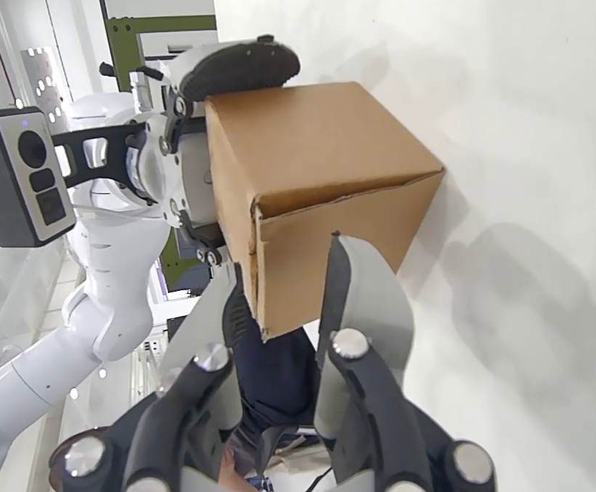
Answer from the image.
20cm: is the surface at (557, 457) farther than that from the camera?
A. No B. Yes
A
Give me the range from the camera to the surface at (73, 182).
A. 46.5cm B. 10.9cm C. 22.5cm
C
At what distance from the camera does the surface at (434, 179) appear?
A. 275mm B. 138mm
B
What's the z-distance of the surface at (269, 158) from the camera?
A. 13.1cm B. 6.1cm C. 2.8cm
A
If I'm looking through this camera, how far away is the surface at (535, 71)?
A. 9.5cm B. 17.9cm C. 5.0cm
A
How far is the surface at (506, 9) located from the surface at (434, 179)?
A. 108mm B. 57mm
B
